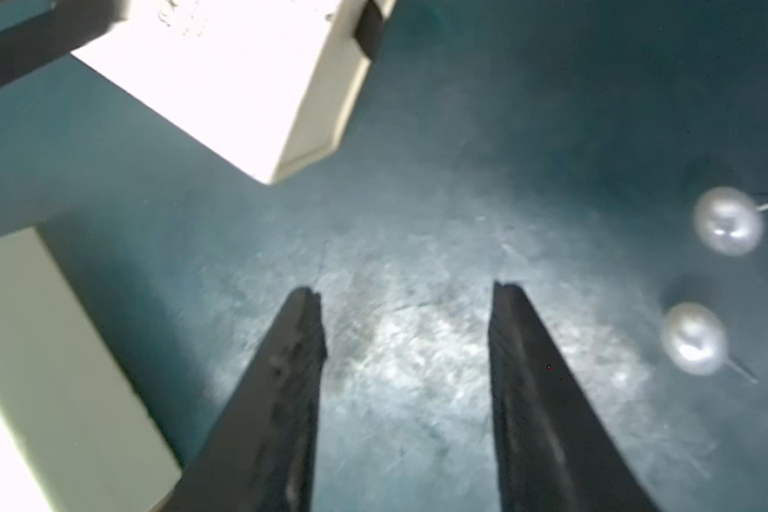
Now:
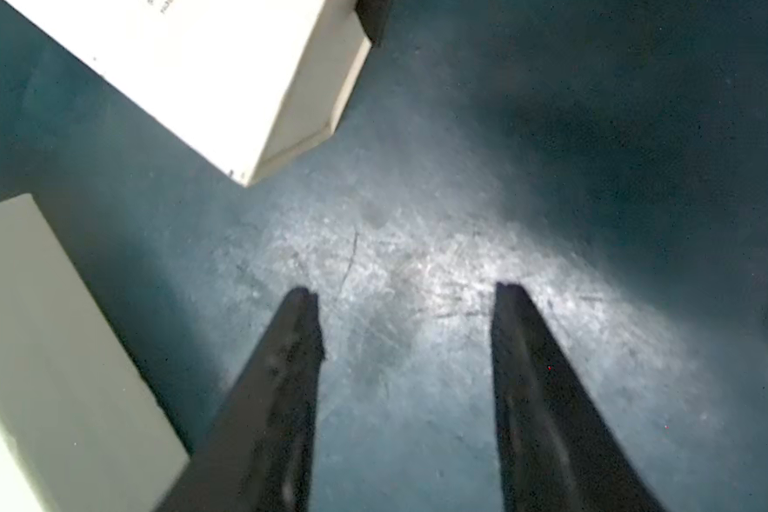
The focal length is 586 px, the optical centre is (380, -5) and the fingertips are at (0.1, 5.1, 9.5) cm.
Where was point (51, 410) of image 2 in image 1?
[54, 418]
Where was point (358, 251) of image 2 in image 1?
[327, 257]
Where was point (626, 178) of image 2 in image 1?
[543, 176]
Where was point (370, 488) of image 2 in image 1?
[340, 474]
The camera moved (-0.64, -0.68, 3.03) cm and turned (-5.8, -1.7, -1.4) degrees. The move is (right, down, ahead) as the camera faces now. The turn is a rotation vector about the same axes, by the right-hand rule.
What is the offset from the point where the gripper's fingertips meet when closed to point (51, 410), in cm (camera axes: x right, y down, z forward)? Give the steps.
In image 1: (54, 418)
Lens distortion: small
Without the rotation = (54, 418) rotated by (5.8, 1.7, 1.4) degrees = (87, 321)
Parallax in y = 321 - 410 = -89 px
Pixels from centre = 321 - (-5) = 326 px
Depth = (focal length × move down - pixels from centre × move ahead) / parallax = (586 × (-0.68) - 326 × 3.03) / (-89) = (-398.48 - 987.78) / (-89) = -1386.26 / (-89) = 15.6 cm
Right of the camera ≈ -8.8 cm
Down from the camera ≈ 10.4 cm
Offset = (right, down, depth) - fingertips = (-8.8, 10.4, 15.6) - (0.1, 5.1, 9.5) = (-8.9, 5.3, 6.1) cm
Is that point where the fingertips would close? no
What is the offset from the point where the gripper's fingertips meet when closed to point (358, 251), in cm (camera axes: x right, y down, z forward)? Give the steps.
In image 1: (327, 257)
Lens distortion: small
Without the rotation = (327, 257) rotated by (5.8, 1.7, 1.4) degrees = (341, 187)
Parallax in y = 187 - 251 = -64 px
Pixels from centre = 187 - (-5) = 192 px
Depth = (focal length × move down - pixels from centre × move ahead) / parallax = (586 × (-0.68) - 192 × 3.03) / (-64) = (-398.48 - 581.76) / (-64) = -980.24 / (-64) = 15.3 cm
Right of the camera ≈ -0.6 cm
Down from the camera ≈ 6.3 cm
Offset = (right, down, depth) - fingertips = (-0.6, 6.3, 15.3) - (0.1, 5.1, 9.5) = (-0.7, 1.2, 5.8) cm
Is that point where the fingertips would close? no
